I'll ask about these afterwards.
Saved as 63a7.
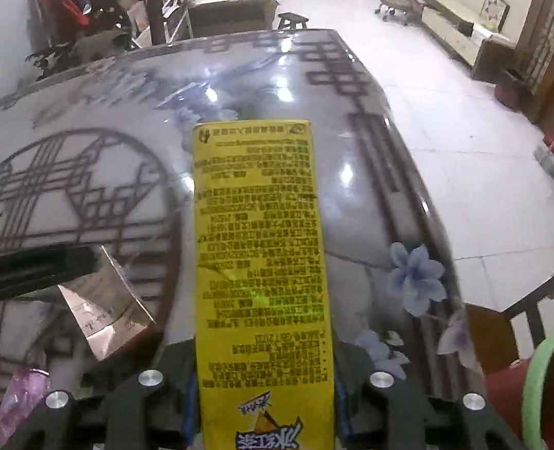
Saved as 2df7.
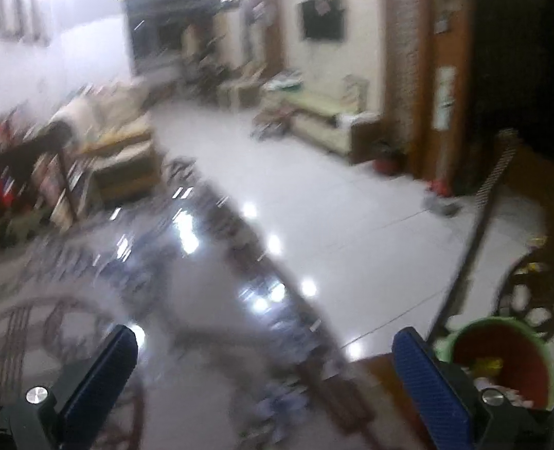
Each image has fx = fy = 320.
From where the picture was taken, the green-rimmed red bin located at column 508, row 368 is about 17.6in away.
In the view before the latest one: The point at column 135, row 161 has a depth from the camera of 12.1in.
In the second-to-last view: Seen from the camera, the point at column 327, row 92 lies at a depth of 14.6in.
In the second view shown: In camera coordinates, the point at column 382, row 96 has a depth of 97.3in.
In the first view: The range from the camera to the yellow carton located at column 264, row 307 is 3.4in.
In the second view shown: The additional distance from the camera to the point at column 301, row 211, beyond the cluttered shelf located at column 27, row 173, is 49.3in.
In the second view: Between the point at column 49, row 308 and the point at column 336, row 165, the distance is 101.0in.
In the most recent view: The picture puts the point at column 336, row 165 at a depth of 107.5in.
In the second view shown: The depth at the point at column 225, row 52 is 186.7in.
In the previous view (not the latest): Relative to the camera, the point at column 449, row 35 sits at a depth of 82.1in.
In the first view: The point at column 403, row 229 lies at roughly 10.1in from the camera.
